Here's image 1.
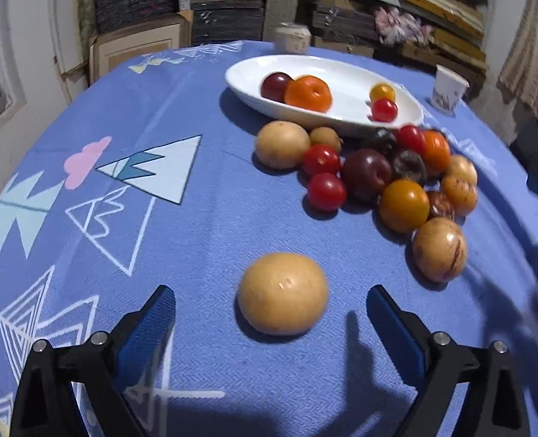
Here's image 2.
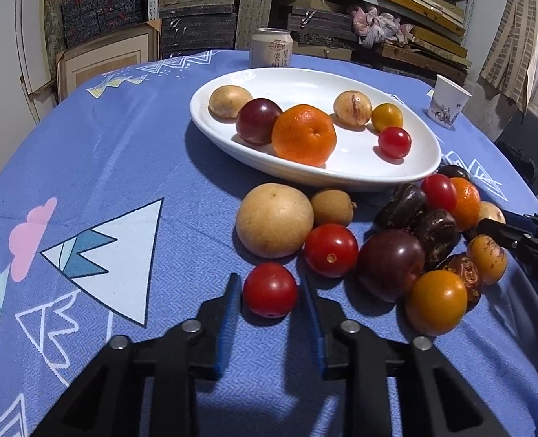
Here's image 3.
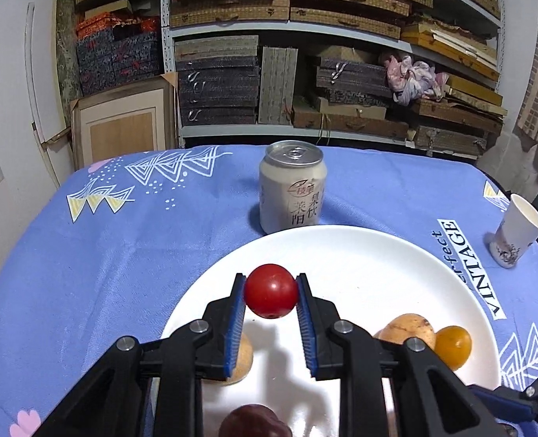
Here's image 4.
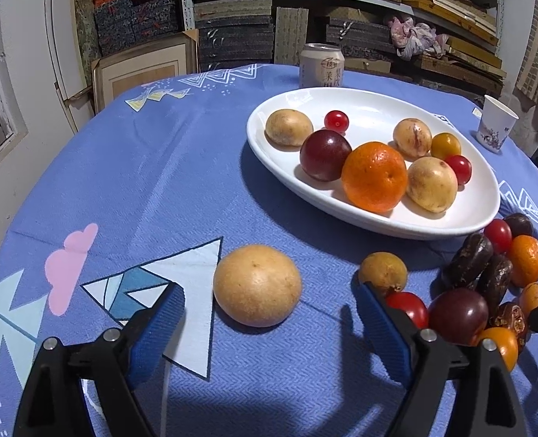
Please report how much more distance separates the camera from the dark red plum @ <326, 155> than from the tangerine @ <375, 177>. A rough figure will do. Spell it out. Three centimetres.
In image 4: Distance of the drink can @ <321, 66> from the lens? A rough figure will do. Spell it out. Twenty-seven centimetres.
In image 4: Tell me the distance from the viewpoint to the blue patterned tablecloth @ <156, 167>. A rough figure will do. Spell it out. Twenty-two centimetres.
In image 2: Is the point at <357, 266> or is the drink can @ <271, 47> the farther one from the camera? The drink can @ <271, 47>.
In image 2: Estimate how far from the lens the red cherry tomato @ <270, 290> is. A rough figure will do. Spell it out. Ten centimetres.
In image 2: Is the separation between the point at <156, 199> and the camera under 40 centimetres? Yes.
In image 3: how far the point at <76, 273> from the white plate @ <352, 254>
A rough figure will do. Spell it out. Twenty-nine centimetres.
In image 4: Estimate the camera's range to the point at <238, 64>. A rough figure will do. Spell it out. One hundred nine centimetres.
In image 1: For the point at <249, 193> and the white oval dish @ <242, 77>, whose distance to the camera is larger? The white oval dish @ <242, 77>.
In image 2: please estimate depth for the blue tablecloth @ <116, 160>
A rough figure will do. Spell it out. Nineteen centimetres.
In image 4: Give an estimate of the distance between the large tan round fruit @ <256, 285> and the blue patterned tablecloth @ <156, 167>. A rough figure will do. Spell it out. Seventeen centimetres.
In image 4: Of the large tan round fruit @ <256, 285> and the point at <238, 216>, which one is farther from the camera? The point at <238, 216>.
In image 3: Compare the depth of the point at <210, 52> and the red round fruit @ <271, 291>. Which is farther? The point at <210, 52>.
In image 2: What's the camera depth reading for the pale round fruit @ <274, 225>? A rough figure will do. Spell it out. Thirteen centimetres.
